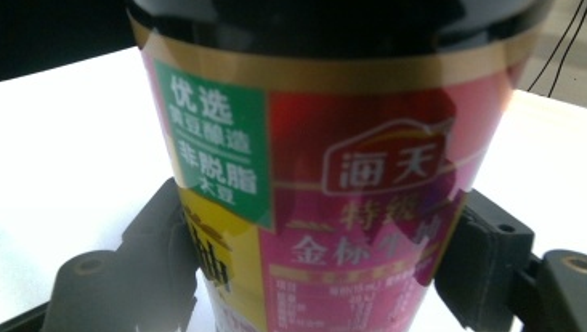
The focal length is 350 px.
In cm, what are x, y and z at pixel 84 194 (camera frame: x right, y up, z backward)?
(-13.1, -1.8, -21.0)

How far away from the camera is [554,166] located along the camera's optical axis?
23.1cm

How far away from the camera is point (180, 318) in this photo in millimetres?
72

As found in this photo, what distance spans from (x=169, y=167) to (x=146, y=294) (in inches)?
6.98

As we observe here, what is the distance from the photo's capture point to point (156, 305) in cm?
6.7

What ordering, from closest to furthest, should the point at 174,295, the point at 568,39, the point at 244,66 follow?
the point at 244,66, the point at 174,295, the point at 568,39

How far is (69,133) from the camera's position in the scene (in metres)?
0.266

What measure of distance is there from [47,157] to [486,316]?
10.87 inches

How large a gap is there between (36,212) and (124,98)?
0.146 m

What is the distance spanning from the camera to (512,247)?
2.71 inches

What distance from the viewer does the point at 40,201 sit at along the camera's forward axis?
205 mm

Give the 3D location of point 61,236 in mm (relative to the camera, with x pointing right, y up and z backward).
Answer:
(-127, -39, -183)

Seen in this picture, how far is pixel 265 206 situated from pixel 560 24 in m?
1.412

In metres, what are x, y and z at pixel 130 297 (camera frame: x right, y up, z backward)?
(-0.030, -0.024, -0.062)

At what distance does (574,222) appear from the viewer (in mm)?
193

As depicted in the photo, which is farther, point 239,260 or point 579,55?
point 579,55

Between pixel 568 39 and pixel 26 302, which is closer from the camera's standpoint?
pixel 26 302

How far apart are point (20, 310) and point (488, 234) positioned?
0.613 feet

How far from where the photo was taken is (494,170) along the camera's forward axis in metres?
0.227

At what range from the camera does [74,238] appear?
0.598 feet

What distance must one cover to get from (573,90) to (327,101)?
1.459 m

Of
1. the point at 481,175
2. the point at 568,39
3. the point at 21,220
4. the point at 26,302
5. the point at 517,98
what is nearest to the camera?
the point at 26,302

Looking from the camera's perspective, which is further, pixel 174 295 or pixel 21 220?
pixel 21 220
